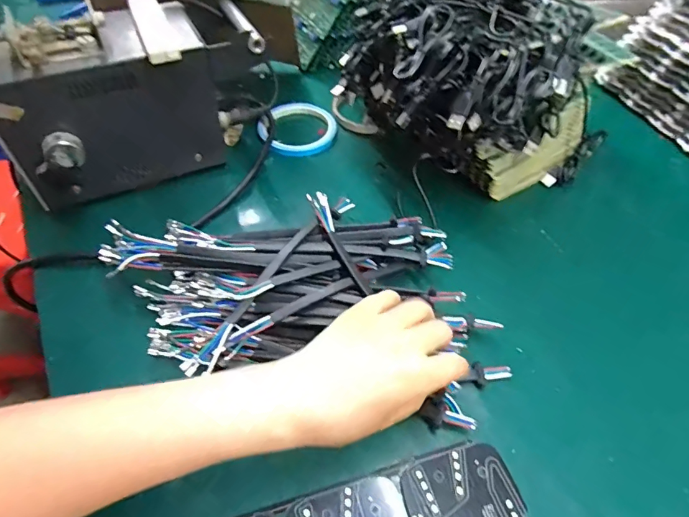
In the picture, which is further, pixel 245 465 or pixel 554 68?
pixel 554 68

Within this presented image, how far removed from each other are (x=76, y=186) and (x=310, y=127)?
28.9cm

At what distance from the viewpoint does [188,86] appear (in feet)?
1.363

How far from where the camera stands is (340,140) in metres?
0.541

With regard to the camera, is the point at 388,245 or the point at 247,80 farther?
the point at 247,80

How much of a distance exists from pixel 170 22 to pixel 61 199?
20.1cm

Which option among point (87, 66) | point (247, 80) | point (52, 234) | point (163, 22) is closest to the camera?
point (87, 66)

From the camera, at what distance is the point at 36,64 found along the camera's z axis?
365 mm

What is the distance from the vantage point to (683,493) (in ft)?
1.082

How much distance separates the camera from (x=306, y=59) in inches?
24.58

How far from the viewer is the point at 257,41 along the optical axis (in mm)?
417

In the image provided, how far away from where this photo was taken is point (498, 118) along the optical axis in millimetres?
381

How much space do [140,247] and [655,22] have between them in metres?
0.616

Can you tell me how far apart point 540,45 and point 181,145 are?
13.84 inches

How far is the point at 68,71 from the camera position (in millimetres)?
367

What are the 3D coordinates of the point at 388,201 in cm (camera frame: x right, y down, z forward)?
(4.7, -6.1, 47.5)

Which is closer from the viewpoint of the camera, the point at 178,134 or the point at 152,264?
the point at 152,264

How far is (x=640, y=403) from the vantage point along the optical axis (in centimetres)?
38.8

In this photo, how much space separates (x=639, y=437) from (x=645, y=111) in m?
0.416

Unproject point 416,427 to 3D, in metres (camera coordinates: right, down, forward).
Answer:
(0.053, 0.126, 0.334)

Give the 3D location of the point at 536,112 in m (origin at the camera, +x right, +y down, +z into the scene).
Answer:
(0.184, -0.140, 0.431)

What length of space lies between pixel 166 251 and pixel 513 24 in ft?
1.201

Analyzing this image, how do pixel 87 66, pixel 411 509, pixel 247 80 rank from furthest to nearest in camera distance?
pixel 247 80 > pixel 87 66 > pixel 411 509
